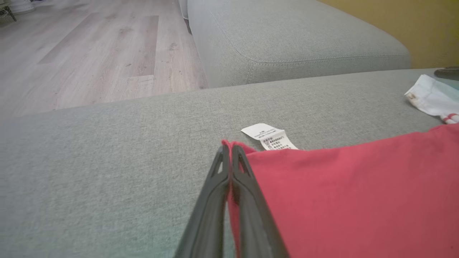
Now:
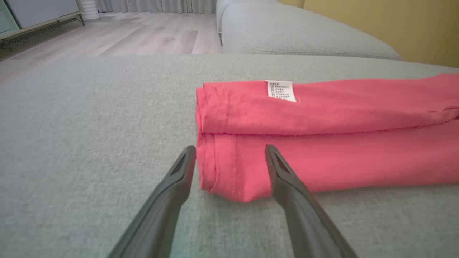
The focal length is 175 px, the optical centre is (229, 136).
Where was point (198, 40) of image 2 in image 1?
[161, 29]
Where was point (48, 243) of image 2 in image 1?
out of view
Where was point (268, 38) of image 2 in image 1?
[264, 43]
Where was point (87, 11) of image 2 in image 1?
[16, 1]
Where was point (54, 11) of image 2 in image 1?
out of view
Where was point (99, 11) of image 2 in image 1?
[34, 0]
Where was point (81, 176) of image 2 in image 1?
out of view
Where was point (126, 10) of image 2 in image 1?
out of view
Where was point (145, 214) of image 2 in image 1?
on the gripper
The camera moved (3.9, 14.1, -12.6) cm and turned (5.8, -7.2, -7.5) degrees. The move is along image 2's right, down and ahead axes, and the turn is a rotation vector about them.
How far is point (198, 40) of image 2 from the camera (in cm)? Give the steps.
In image 1: (161, 29)
Lens distortion: small
With the camera's turn undone = (161, 29) rotated by (-5.8, 7.2, 7.5) degrees = (200, 49)
Disparity in y = 49 - 40 = 9 px, too small to triangulate
Estimated depth: about 169.8 cm
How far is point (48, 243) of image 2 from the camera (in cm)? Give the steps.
In image 1: out of view, so can't triangulate
Estimated depth: about 9.3 cm
